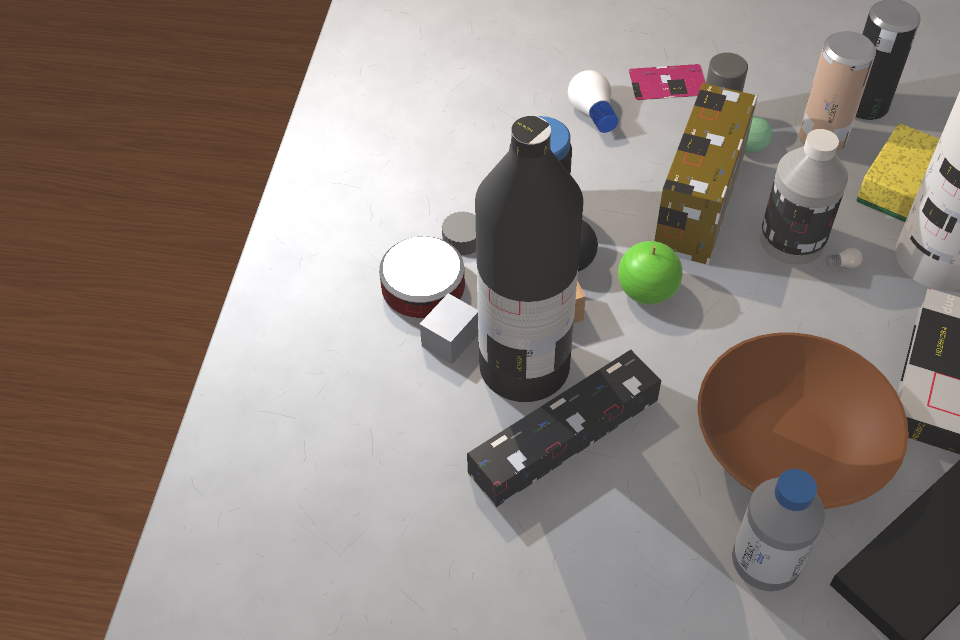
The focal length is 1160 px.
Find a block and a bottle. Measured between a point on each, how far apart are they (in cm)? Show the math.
Block: at (449, 328), depth ≈ 111.1 cm
Bottle: at (778, 531), depth ≈ 91.2 cm
Difference across the image ≈ 30.7 cm
Depth difference = 111.1 − 91.2 = 19.9 cm
Straight-line distance = √(difference across the image² + depth difference²) = √(30.7² + 19.9²) = 36.6 cm
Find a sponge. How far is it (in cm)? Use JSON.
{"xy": [898, 172], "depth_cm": 122.2}
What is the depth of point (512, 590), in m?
0.989
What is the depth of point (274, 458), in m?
1.070
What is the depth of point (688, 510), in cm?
103.2
